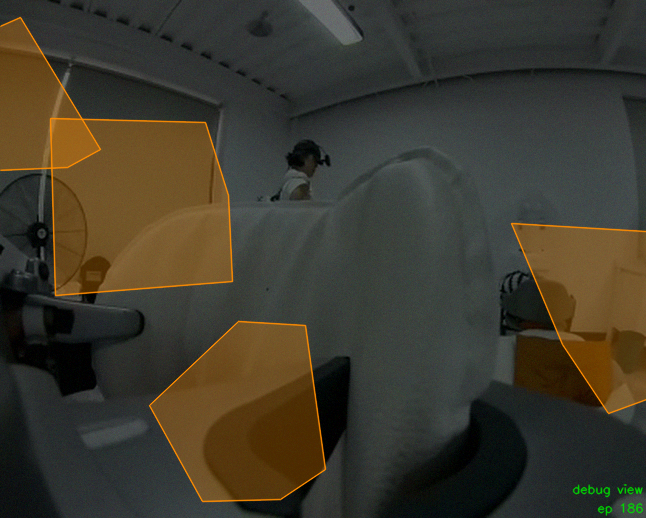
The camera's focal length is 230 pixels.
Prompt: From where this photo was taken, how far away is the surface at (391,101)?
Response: 229 centimetres.

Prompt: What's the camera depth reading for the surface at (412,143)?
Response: 220 centimetres.

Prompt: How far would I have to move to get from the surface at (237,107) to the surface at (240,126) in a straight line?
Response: 23 centimetres.

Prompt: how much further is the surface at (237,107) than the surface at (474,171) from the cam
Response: 65 centimetres.

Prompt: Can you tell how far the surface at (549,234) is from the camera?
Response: 141 centimetres.

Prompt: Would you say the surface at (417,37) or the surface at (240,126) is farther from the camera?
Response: The surface at (240,126).

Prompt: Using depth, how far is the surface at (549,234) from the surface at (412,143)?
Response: 164 centimetres.

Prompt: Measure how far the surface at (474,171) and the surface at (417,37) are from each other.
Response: 142 centimetres.

